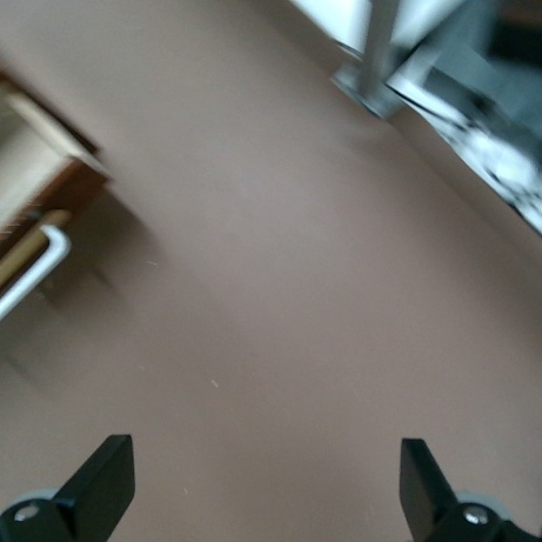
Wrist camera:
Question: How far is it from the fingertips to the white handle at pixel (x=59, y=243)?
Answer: The white handle at pixel (x=59, y=243) is located 16 in from the end effector's fingertips.

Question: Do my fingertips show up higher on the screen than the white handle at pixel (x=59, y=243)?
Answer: No.

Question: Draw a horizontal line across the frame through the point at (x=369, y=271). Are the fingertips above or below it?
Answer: In the frame, the fingertips are below the point at (x=369, y=271).

